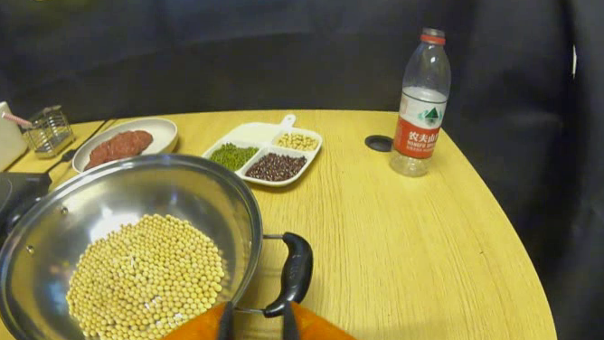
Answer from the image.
Measure the straight-line distance from the worktop located at <429, 278> to the surface at <381, 280>. (Unit: inches) No need to be exact. -> about 2 inches
what is distance of the pot located at <128, 257> to the camera
(Unit: inches) No need to be exact. -> about 10 inches
depth from camera for the surface at <136, 145>
(Unit: inches) No need to be exact. -> about 18 inches
Estimate depth: the worktop located at <429, 278>. (Unit: inches) No need to be exact. -> about 10 inches
Distance, the surface at <265, 278> to the pot located at <128, 257> (inches)? No need to be exact. -> about 6 inches
